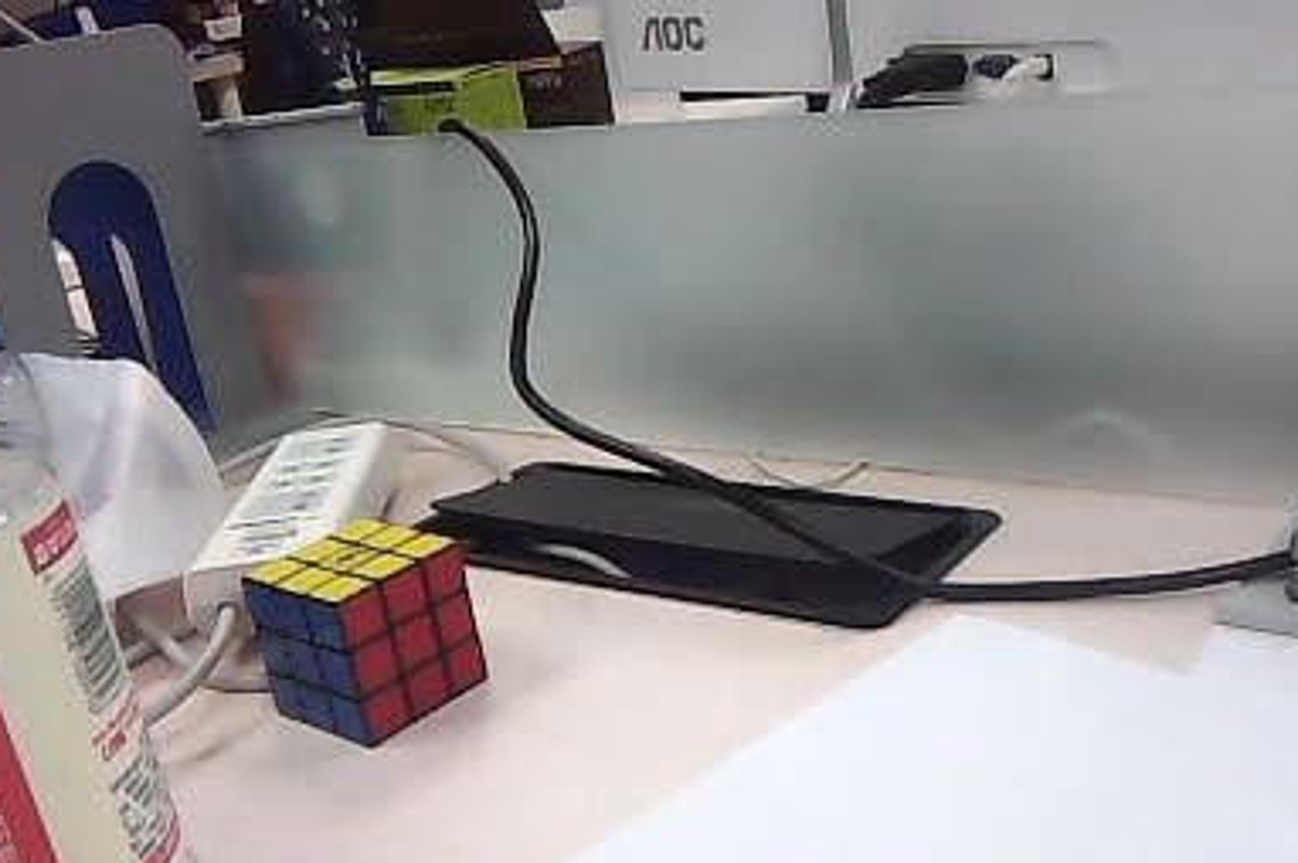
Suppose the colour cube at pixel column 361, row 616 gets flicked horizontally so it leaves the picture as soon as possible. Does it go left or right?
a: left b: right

a

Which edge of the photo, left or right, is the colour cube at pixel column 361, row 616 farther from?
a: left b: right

b

